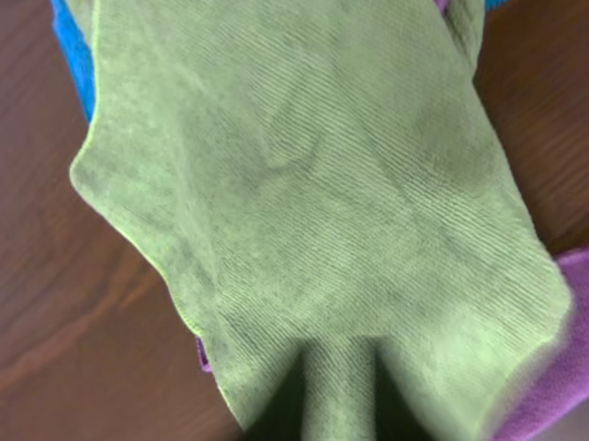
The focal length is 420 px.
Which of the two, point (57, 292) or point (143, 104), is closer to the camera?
point (143, 104)

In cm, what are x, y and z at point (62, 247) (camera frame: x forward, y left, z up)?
(32.0, 16.6, -1.9)

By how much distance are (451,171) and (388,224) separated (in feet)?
0.117

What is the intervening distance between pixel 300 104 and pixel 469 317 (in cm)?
11.9

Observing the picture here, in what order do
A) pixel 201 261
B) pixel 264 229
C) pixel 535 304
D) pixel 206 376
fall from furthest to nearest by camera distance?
pixel 206 376 → pixel 201 261 → pixel 264 229 → pixel 535 304

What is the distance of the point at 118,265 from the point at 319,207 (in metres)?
0.169

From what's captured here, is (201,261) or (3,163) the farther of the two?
(3,163)

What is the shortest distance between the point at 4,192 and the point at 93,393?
17.2cm

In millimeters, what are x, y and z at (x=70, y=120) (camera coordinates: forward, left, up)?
(317, 160, 72)

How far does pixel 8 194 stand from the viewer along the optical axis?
1.135 ft

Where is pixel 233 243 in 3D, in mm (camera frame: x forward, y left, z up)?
(214, 30, -12)

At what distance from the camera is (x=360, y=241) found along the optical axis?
19.0cm

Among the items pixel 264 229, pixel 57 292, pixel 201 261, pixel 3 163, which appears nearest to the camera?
pixel 264 229

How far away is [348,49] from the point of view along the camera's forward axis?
17.7cm

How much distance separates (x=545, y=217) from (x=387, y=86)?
96mm

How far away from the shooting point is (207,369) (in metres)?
0.243

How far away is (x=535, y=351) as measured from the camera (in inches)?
6.48

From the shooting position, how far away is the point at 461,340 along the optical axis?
6.95 inches

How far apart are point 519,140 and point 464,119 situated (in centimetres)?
4.6

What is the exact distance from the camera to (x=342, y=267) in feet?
0.644

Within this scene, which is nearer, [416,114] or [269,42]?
[416,114]

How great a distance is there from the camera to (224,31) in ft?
0.683

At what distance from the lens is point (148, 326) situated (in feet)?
0.937
